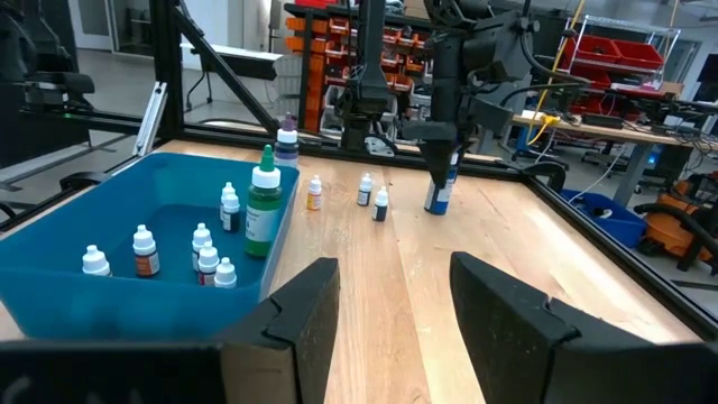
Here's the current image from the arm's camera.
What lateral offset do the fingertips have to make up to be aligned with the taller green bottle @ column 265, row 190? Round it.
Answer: 4 inches left
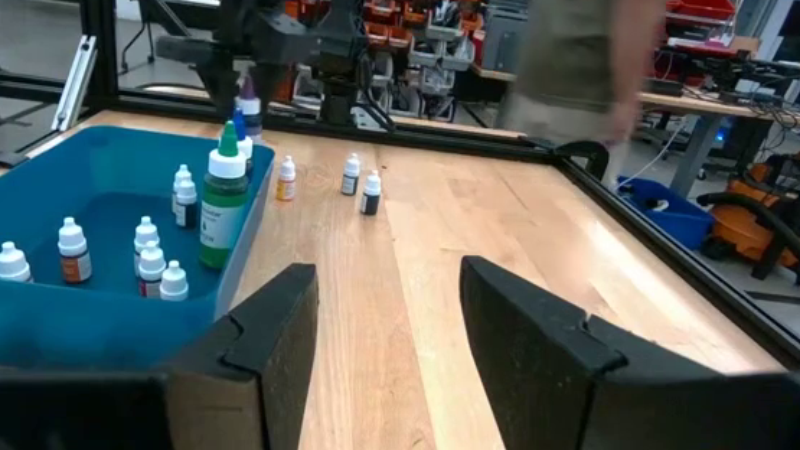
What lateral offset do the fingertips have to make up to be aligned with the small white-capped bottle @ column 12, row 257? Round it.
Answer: 8 inches left
